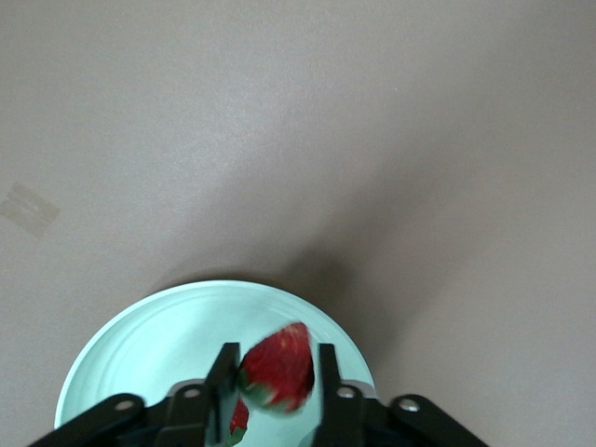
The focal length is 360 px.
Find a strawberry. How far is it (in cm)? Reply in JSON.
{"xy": [277, 366], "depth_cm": 13.7}
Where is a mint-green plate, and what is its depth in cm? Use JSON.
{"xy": [148, 345], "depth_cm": 23.2}
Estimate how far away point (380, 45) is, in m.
0.227
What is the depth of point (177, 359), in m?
0.237
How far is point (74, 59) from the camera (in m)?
0.211
